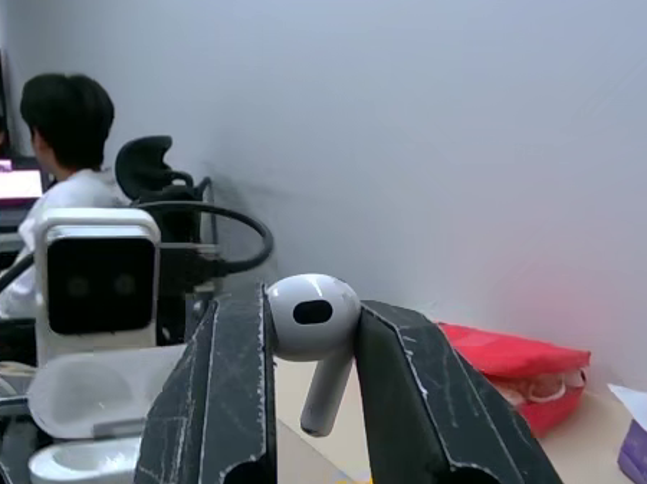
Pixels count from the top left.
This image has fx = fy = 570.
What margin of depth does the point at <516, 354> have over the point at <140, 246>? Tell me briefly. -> It's 46.3 centimeters farther away.
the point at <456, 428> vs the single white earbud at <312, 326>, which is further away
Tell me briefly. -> The single white earbud at <312, 326> is deeper.
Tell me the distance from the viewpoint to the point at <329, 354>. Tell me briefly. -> Depth: 10.0 centimeters.
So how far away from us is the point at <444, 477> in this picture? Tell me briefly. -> 6.1 centimeters.
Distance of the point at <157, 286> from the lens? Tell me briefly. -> It's about 21.5 centimeters away.
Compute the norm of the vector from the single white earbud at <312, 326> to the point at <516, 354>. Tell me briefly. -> Somewhere around 62.3 centimeters.
